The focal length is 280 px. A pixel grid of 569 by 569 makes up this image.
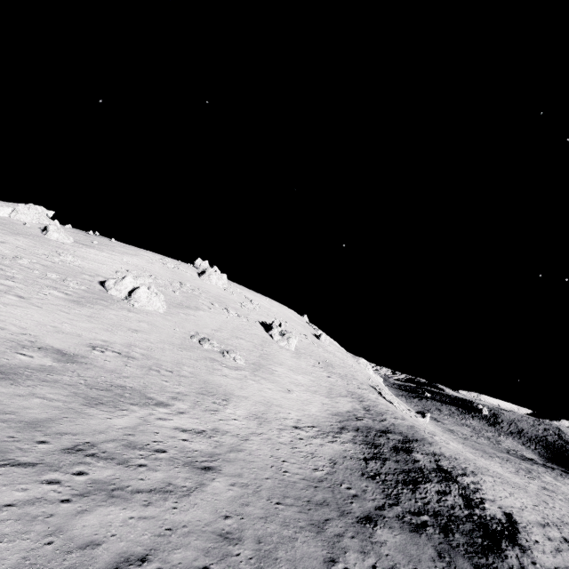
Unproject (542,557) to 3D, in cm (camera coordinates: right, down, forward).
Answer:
(1289, 1365, 1420)

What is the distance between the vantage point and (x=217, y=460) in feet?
47.2

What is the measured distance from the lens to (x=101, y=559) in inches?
298

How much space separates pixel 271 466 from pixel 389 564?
22.5 feet

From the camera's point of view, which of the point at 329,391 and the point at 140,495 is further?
the point at 329,391

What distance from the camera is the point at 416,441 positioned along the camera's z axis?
28609mm

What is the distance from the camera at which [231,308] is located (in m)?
52.7

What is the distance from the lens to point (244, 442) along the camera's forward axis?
1755 cm

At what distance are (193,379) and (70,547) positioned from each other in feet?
51.6

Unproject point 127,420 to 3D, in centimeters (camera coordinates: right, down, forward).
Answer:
(-817, 706, 1482)

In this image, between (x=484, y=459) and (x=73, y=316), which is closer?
(x=73, y=316)

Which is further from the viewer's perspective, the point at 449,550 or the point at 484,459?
the point at 484,459

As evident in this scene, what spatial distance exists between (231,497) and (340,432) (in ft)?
52.6

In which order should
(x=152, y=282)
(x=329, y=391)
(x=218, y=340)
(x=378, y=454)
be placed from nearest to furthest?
(x=378, y=454), (x=218, y=340), (x=329, y=391), (x=152, y=282)

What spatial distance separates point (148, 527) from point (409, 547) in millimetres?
11097

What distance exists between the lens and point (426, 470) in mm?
21688

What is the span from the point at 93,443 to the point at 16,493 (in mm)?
3643

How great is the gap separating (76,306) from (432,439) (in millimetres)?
38739

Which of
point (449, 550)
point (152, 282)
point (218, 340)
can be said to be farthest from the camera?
point (152, 282)

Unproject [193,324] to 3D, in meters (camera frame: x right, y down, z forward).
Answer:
(-11.65, 5.17, 36.38)

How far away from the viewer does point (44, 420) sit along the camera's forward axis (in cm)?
1234

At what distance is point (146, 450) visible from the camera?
13.1 metres

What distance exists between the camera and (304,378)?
3847cm
